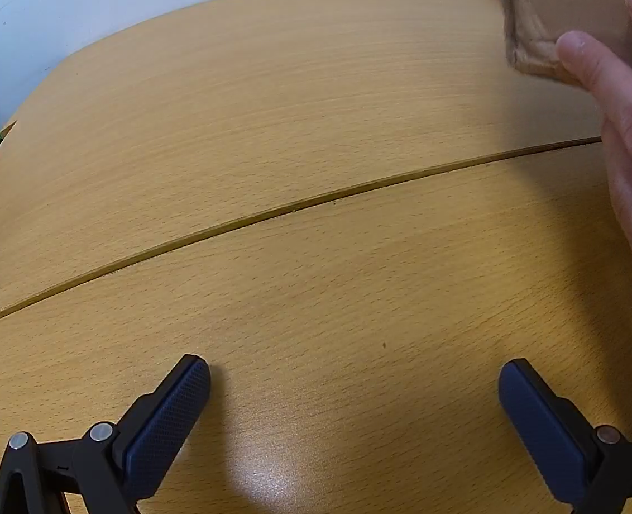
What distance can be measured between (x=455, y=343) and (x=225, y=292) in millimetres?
110

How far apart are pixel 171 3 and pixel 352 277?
0.828 metres

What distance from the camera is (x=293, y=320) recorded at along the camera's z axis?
5.98 inches

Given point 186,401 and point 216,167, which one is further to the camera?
point 216,167

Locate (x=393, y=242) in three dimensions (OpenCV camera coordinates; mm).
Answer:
(39, -7, 170)

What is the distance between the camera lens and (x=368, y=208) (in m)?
0.181

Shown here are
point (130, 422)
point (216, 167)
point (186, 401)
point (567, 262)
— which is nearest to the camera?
point (130, 422)

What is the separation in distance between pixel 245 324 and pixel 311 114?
0.148 m

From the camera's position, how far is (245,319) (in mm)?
154

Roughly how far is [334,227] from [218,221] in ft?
0.204

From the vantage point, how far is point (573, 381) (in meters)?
0.121

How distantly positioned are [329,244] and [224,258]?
5.4 cm

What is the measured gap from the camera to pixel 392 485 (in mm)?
109

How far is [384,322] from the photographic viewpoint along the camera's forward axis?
0.148 m

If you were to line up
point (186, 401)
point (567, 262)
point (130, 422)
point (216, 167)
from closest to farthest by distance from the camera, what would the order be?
point (130, 422) → point (186, 401) → point (567, 262) → point (216, 167)

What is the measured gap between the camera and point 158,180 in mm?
201

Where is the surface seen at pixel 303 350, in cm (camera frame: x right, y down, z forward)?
(-0.6, 4.0, 14.4)

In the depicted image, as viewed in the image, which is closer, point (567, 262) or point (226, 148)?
point (567, 262)

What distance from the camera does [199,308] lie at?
0.157 meters

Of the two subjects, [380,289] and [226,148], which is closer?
[380,289]

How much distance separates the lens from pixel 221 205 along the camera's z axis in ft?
0.604

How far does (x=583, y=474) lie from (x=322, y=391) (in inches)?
4.09

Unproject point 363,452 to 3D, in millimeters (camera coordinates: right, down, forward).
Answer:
(17, 77, 118)
